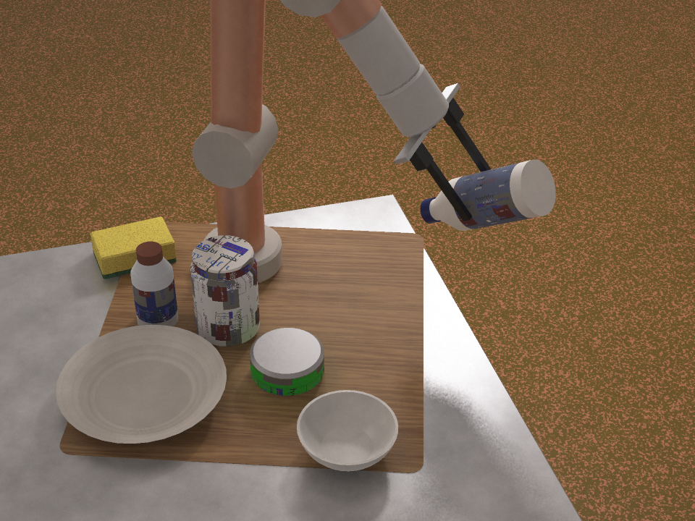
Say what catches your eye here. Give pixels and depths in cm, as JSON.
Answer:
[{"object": "jar", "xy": [225, 290], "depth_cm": 119.1}, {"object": "plate", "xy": [141, 383], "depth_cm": 119.4}]

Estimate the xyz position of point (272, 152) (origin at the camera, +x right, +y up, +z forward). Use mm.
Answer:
(-194, 280, 2717)

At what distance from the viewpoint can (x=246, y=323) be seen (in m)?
1.233

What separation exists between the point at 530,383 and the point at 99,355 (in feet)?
3.523

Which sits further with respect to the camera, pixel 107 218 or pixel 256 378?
pixel 107 218

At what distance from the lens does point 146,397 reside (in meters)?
1.177

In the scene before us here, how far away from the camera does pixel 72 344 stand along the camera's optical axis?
1.252 meters

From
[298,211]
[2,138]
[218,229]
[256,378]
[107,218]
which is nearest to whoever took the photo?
[256,378]

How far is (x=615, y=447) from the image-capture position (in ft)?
6.341

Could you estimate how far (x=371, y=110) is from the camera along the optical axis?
9.499ft

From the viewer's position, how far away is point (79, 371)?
1.191 meters

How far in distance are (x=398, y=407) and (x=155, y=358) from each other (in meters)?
0.290

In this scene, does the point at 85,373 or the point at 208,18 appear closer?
the point at 85,373

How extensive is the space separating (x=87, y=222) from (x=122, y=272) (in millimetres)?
1162

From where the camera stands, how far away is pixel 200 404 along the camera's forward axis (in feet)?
3.799

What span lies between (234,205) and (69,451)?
0.356m

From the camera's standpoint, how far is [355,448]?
112.2cm

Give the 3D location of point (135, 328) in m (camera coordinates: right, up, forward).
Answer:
(-0.250, -0.081, 1.239)
